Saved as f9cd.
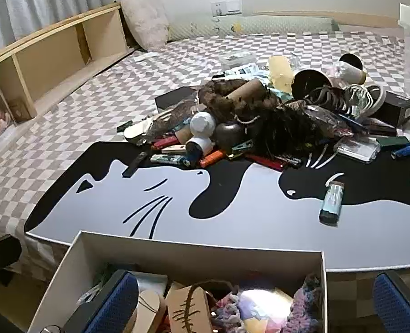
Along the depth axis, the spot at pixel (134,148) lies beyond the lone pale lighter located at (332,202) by 26 centimetres.
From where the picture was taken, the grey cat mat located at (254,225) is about 35 centimetres away.
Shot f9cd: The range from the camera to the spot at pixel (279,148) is 47 centimetres.
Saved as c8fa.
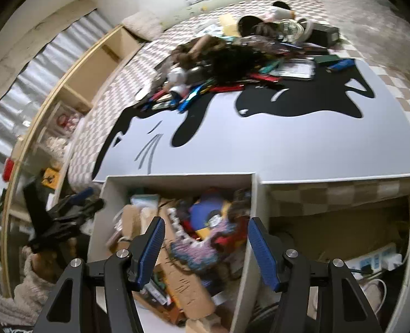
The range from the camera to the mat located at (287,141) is 21 centimetres.
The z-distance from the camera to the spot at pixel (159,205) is 28 centimetres.
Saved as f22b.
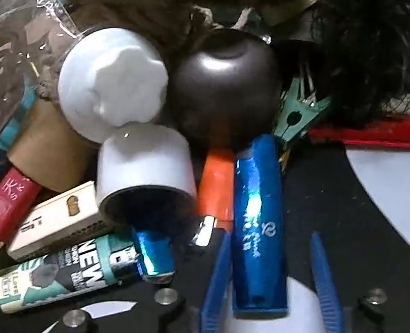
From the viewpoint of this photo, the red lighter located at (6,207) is 13 centimetres away.
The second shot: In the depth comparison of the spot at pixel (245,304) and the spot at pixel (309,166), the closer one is the spot at pixel (245,304).
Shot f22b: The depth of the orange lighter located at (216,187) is 14 centimetres.
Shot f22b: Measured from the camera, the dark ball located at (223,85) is 13 centimetres away.
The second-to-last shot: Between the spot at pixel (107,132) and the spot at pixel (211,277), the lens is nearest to the spot at pixel (211,277).
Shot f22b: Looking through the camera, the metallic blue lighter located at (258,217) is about 13 centimetres away.
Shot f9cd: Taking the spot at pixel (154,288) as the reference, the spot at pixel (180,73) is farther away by 69 centimetres.
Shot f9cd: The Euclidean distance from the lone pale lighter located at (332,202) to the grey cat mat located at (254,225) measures 11 centimetres.
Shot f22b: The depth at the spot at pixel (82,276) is 12 centimetres.
